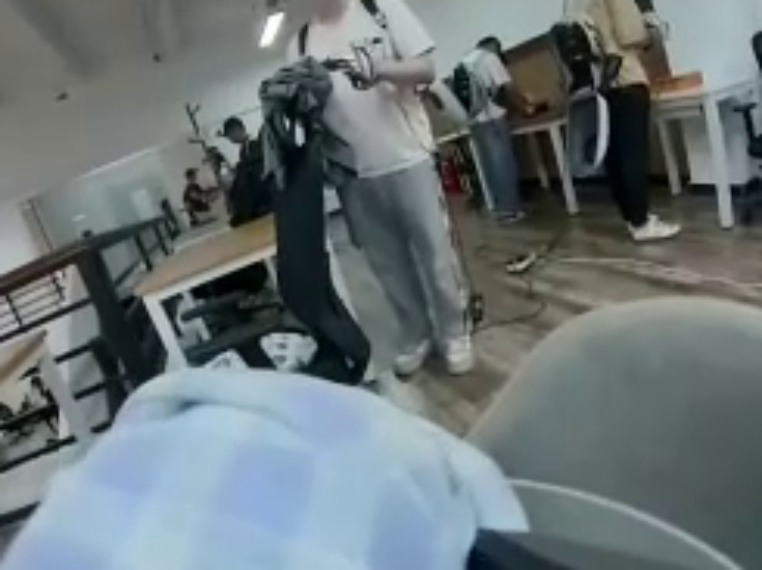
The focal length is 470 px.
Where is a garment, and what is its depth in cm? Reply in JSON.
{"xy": [402, 228], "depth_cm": 175.6}
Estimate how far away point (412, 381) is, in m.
1.937
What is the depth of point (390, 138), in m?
1.578
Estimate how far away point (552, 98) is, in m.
3.433
